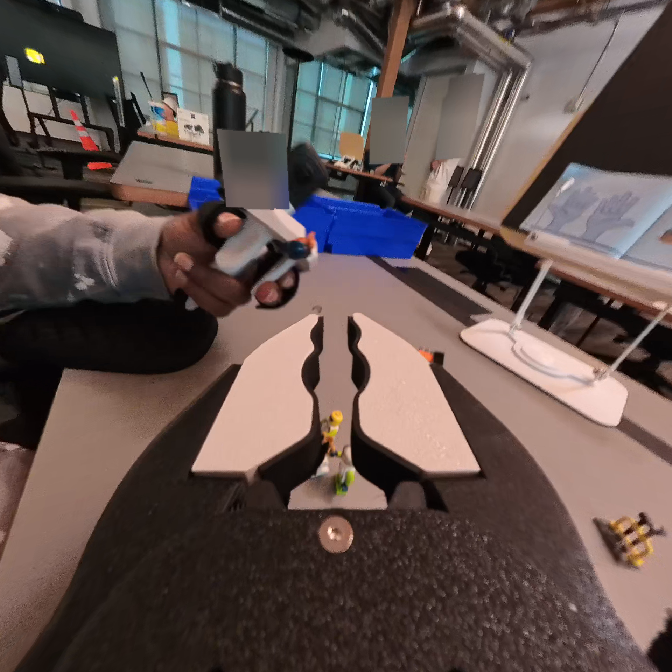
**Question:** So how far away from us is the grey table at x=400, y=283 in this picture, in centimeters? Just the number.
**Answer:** 64.3

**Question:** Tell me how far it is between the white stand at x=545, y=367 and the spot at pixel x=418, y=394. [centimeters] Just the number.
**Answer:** 45.9

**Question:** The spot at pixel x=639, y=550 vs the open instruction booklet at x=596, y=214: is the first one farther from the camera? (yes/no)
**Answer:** No.

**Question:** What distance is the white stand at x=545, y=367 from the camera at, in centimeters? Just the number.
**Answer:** 43.2

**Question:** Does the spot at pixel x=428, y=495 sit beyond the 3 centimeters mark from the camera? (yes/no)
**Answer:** Yes.

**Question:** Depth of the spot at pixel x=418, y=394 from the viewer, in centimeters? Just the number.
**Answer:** 8.3

